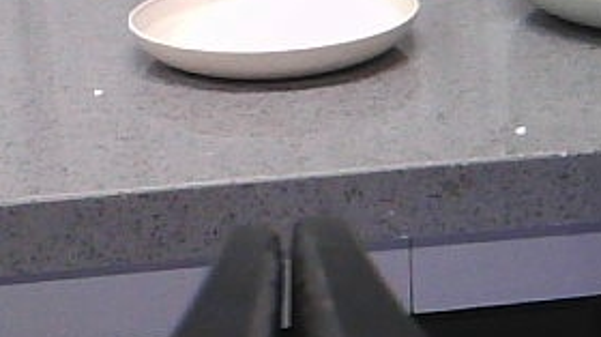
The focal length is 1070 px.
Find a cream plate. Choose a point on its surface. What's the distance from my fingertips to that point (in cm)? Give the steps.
Where the fingertips would meet: pixel (282, 295), depth: about 12.0 cm
Cream plate: pixel (273, 26), depth: about 75.9 cm
Forward = object depth - fingertip depth = 75.9 - 12.0 = 63.9 cm
Right of the fingertips: about -0.5 cm
Down from the fingertips: about -3.0 cm
Total distance = sqrt(forward^2 + right^2 + down^2) = sqrt(63.9^2 + (-0.5)^2 + (-3.0)^2) = 64.0 cm
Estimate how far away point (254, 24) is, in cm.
76.4
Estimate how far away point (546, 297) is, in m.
0.562
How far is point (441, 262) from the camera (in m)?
0.548
